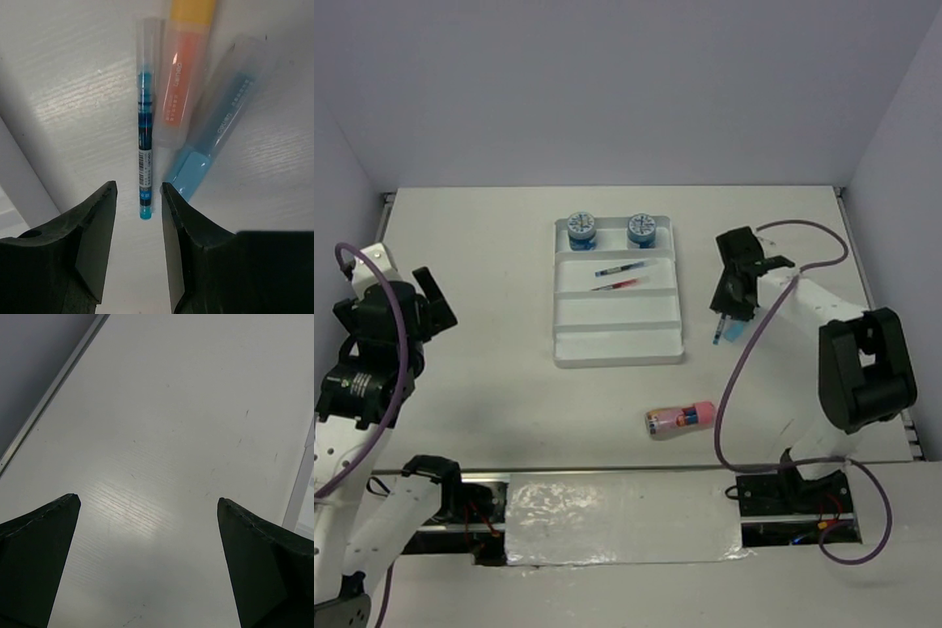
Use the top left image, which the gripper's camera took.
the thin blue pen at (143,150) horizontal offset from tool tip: 0.003 m right.
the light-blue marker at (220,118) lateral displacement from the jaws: 0.052 m right.
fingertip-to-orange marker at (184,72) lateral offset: 0.028 m right.
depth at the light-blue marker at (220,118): 0.165 m.
